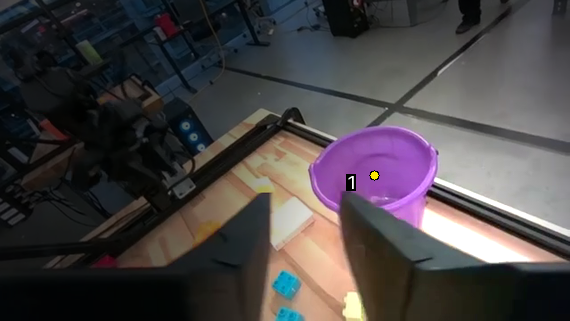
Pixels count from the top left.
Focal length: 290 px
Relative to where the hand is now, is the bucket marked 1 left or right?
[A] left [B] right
[B]
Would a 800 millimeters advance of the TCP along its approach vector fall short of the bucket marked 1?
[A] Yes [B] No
[B]
